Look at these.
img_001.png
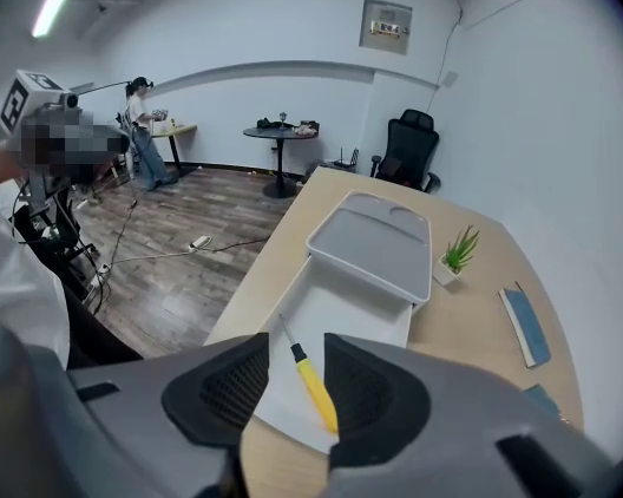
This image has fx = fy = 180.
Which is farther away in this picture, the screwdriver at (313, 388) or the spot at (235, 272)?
spot at (235, 272)
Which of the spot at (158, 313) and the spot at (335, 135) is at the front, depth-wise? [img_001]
spot at (158, 313)
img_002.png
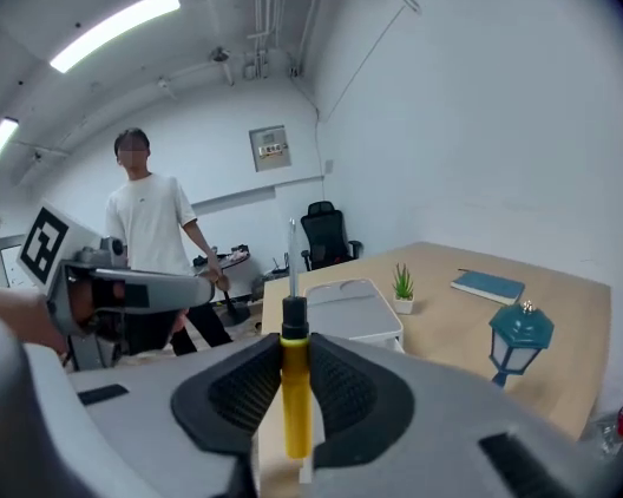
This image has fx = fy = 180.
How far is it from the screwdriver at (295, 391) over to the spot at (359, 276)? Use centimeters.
70
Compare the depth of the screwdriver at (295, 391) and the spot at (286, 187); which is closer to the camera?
screwdriver at (295, 391)
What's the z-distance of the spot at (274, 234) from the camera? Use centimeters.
232
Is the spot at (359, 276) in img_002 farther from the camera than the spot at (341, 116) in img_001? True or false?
False.
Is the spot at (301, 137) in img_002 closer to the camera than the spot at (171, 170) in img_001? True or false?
True.
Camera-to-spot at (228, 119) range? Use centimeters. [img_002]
184
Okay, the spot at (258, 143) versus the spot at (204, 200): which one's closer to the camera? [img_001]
spot at (204, 200)
